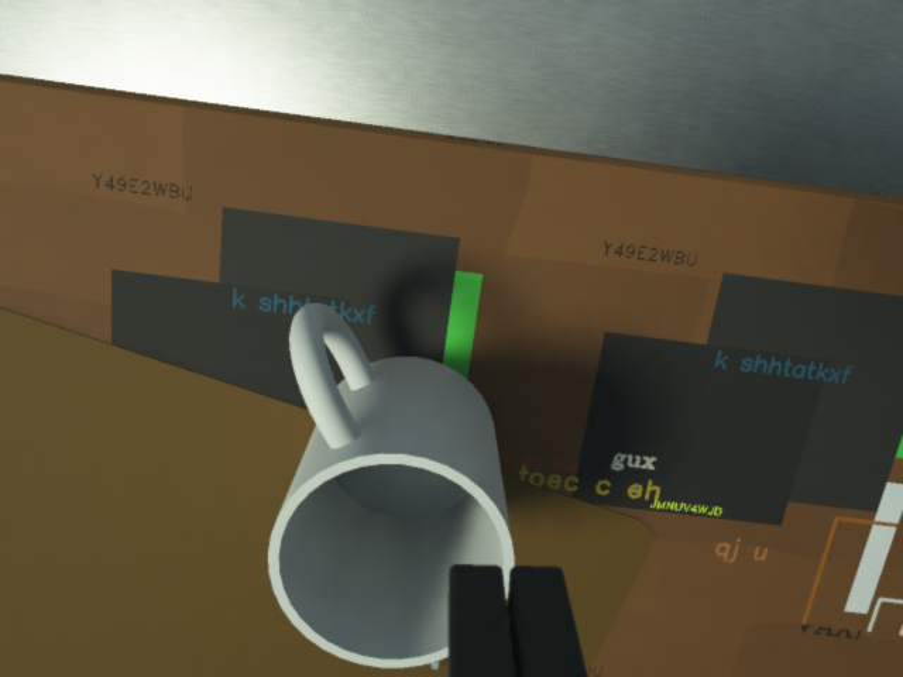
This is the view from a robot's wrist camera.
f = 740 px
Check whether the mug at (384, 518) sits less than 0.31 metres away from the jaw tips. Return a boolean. true
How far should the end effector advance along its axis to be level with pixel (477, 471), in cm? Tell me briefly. The axial distance from the jaws to pixel (477, 471) is 10.2 centimetres.
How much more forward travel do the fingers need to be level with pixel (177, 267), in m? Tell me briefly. Looking down the gripper's axis, the fingertips are behind pixel (177, 267) by 0.180 metres.
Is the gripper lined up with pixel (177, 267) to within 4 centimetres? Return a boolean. false
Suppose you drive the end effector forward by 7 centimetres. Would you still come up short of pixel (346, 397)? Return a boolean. true
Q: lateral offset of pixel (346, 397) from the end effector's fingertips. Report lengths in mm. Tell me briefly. Compared with the fingertips, pixel (346, 397) sits off to the side by 43 millimetres left.
